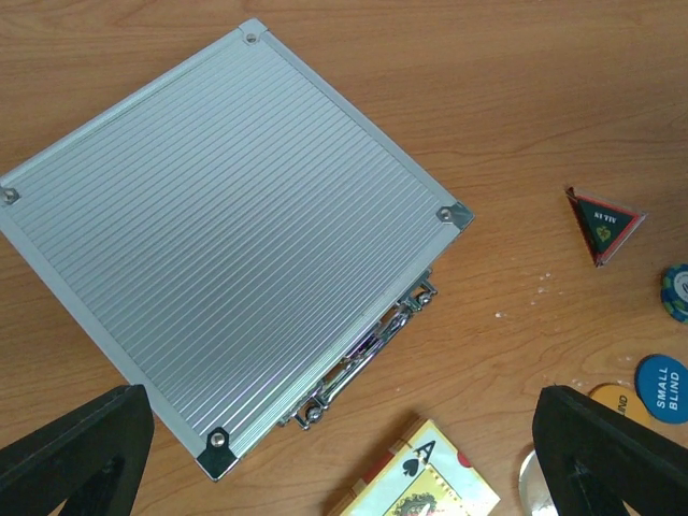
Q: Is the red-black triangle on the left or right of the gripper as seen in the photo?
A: Right, judging by the image.
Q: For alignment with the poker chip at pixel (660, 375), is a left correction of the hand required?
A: No
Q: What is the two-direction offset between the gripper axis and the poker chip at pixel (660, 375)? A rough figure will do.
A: The gripper should go 0.24 m to the right and 0.14 m down.
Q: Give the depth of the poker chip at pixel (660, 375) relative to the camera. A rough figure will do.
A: I'd estimate 0.31 m.
